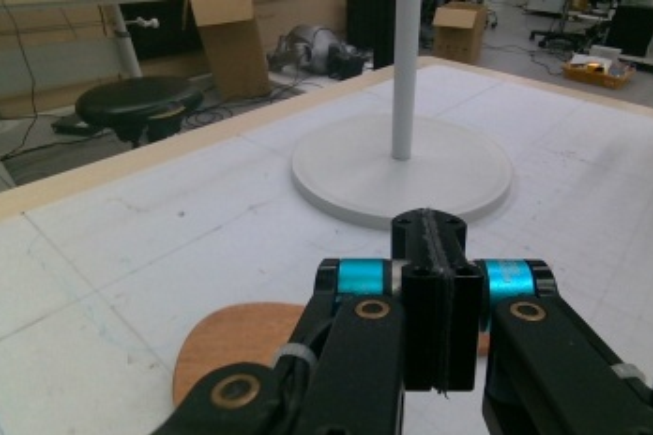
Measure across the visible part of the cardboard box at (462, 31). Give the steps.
True span ~ 33.2 cm
Endpoints: (435, 27), (481, 34)
Apparent span = sqrt((481 - 435)**2 + (34 - 27)**2) = 47 px
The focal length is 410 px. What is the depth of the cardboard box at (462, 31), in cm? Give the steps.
Distance = focal length * true span / apparent span = 410 * 33.2 / 47 = 289.6 cm
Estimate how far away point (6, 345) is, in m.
0.221
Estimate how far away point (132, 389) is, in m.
0.204
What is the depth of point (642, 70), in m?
3.027
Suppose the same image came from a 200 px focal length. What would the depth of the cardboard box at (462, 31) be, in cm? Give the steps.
Distance = focal length * true span / apparent span = 200 * 33.2 / 47 = 141.3 cm
